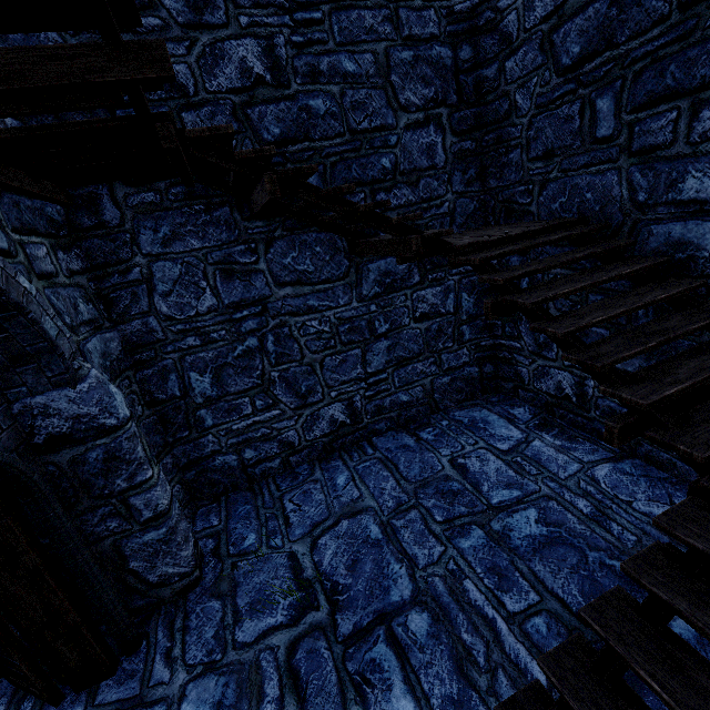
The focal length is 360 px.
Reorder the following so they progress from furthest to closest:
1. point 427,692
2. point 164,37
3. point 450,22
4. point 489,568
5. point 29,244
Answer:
point 450,22
point 164,37
point 489,568
point 29,244
point 427,692

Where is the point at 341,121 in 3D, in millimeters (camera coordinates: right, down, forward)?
(-193, -3243, 4930)

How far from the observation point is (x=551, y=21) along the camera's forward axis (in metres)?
4.19

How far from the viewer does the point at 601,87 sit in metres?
3.90

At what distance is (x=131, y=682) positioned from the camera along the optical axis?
345 centimetres

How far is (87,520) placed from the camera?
3.62 m

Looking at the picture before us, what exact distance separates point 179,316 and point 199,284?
523 mm

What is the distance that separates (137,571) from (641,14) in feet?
25.3

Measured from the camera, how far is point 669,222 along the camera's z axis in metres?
3.69

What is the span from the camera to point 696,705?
170cm

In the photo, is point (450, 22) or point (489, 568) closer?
point (489, 568)

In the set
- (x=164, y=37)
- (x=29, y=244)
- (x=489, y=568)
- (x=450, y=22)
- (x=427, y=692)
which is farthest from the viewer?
(x=450, y=22)

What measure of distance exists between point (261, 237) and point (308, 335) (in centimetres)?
158

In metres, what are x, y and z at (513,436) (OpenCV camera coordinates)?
(2.57, 1.33, 5.77)

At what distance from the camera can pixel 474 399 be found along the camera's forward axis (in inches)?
278

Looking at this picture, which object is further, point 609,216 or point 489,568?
point 609,216

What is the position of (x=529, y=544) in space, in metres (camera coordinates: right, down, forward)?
(1.96, 2.12, 3.98)

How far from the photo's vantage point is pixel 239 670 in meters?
3.37

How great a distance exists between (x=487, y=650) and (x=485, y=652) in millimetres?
28

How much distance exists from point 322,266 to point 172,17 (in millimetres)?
3253

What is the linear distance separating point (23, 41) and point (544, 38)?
582 cm

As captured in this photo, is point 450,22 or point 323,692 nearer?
point 323,692

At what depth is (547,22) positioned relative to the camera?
424 centimetres
